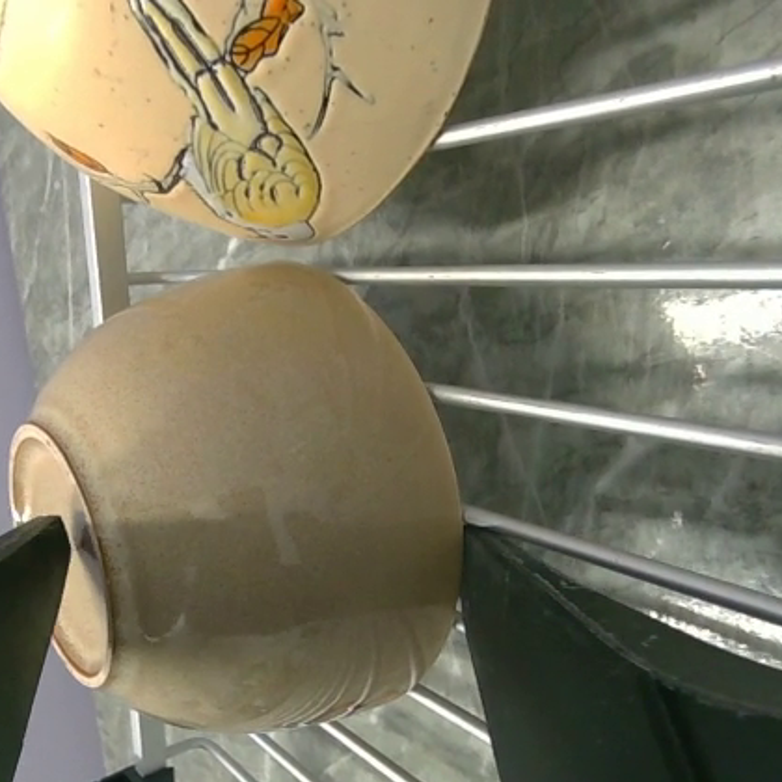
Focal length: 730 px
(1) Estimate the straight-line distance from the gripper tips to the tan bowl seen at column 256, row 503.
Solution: About 1.0 inches.
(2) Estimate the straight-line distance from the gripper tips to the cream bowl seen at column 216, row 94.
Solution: About 3.2 inches.
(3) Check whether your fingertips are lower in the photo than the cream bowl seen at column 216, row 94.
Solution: Yes.
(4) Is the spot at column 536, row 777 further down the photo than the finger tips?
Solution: Yes.
